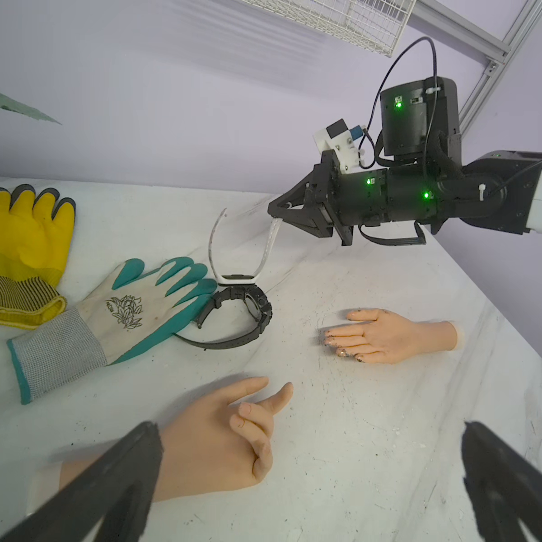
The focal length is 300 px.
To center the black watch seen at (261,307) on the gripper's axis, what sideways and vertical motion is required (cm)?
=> left: 6.9 cm / down: 13.7 cm
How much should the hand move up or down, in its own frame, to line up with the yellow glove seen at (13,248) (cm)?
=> down: 5.6 cm
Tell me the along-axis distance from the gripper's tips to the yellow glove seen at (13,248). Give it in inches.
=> 10.5 in
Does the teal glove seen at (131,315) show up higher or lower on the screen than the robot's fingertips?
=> higher
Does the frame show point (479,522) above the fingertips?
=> no
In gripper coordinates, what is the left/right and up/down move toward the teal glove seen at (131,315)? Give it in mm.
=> left: 217 mm / down: 123 mm
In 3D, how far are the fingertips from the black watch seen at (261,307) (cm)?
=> 31.4 cm
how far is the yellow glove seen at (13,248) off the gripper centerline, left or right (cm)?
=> left: 35.5 cm
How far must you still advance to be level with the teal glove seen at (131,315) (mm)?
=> 238 mm
